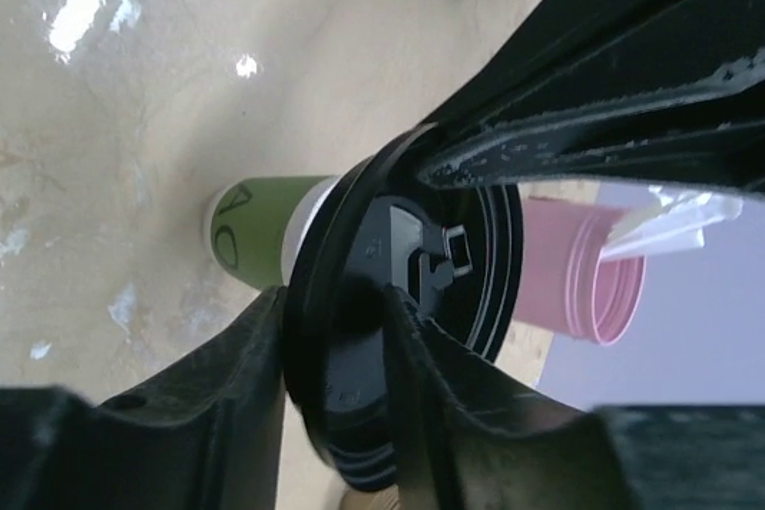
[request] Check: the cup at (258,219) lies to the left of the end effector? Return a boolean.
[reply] true
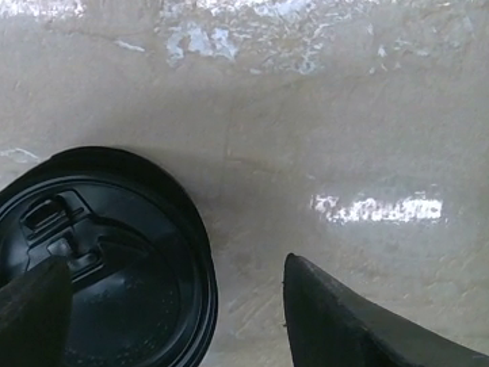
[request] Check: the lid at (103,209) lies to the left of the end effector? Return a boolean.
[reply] true
